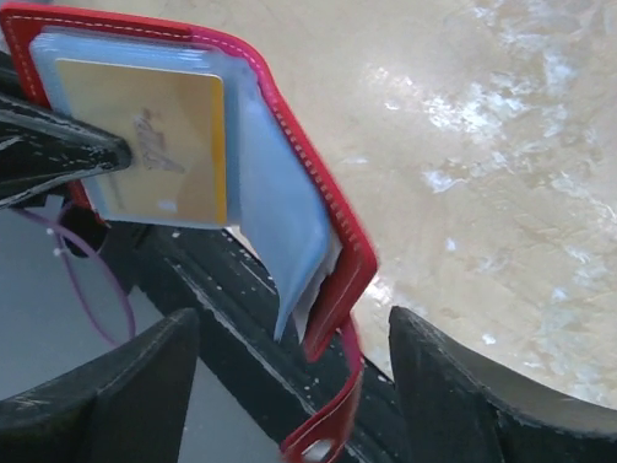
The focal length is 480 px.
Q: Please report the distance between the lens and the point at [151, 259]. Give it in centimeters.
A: about 48.7 centimeters
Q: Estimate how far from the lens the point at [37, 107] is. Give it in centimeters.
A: about 16.7 centimeters
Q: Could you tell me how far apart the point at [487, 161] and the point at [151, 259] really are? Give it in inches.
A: about 13.0 inches
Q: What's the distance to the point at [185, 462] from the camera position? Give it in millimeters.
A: about 444 millimeters
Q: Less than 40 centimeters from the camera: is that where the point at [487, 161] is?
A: yes
